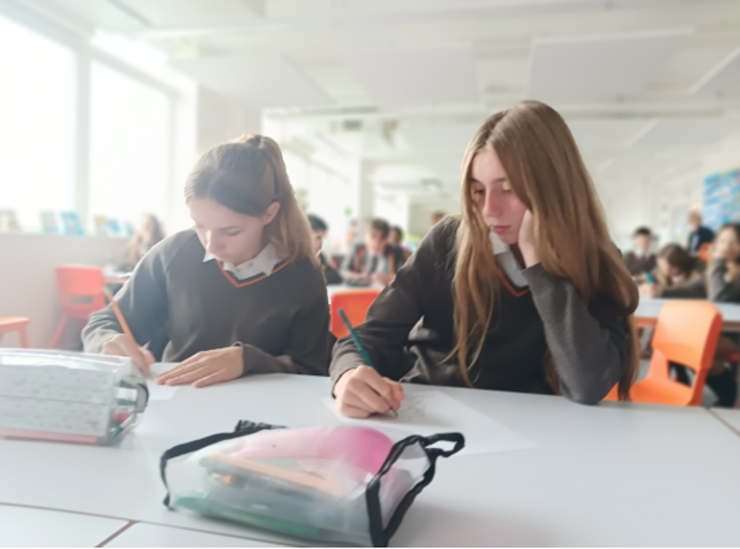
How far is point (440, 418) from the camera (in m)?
0.72
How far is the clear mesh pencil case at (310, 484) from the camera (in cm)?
44.6
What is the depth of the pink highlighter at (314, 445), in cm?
47.0
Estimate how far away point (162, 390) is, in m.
0.85
